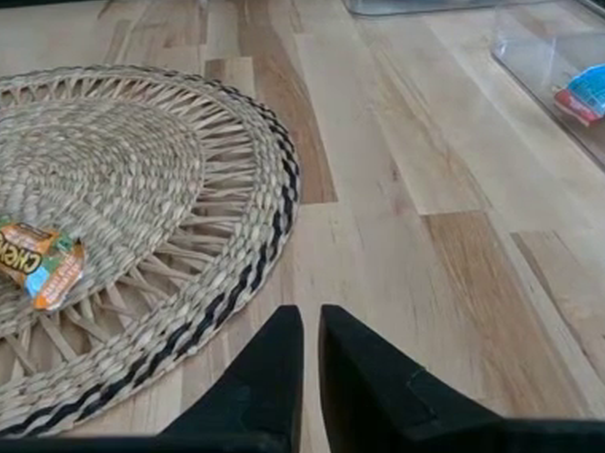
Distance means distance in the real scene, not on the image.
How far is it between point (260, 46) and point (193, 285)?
1.053 feet

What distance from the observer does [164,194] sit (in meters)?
0.32

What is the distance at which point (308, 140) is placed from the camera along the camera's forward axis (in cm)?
37.3

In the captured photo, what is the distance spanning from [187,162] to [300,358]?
0.29 meters

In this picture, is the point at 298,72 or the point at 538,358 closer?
the point at 538,358

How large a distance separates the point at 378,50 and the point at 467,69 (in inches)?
3.32

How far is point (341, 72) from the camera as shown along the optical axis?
0.46m

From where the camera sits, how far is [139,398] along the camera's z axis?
0.22 meters

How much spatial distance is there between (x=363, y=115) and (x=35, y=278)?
0.856ft

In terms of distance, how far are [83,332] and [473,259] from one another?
20.3cm

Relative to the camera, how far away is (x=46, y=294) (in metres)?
0.24

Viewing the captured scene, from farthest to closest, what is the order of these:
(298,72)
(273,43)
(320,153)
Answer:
(273,43) → (298,72) → (320,153)

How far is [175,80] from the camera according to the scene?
446 millimetres

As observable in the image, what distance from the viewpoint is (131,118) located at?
15.59 inches

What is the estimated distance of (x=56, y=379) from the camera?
21.9cm

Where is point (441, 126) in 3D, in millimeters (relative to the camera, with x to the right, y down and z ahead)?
(100, -73, 385)

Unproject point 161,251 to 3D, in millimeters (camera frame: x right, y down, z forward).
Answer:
(-78, 14, 280)

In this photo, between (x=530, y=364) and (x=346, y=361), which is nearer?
(x=346, y=361)

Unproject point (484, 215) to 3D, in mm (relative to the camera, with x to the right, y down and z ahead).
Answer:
(105, -6, 310)

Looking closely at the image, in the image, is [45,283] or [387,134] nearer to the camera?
[45,283]

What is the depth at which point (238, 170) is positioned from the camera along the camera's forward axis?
339 millimetres

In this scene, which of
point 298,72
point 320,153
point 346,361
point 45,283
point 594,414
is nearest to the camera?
point 346,361

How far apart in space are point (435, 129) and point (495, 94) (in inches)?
2.96
